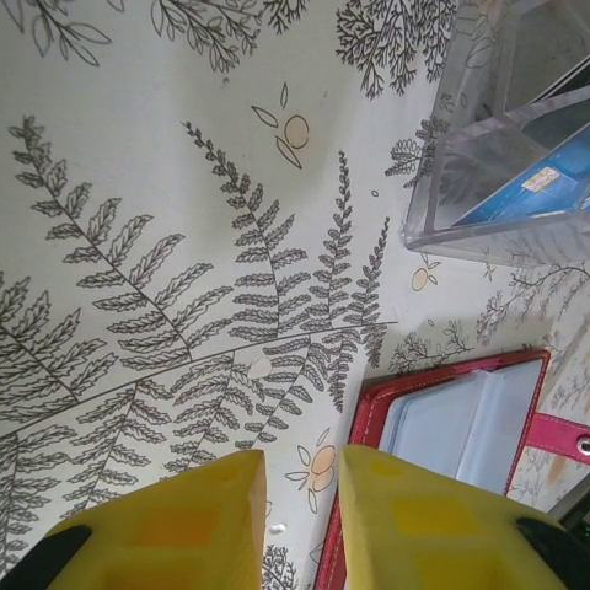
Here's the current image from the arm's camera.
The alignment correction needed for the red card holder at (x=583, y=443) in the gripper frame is 6 inches to the right and 5 inches down.
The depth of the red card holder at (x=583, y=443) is 10 inches.
